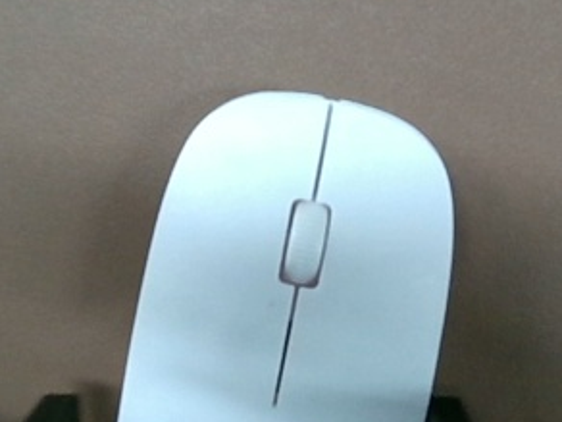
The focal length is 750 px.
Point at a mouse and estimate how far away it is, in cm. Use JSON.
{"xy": [281, 359], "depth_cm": 14.4}
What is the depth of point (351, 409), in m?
0.144
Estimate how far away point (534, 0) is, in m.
0.157
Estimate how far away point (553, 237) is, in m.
0.162
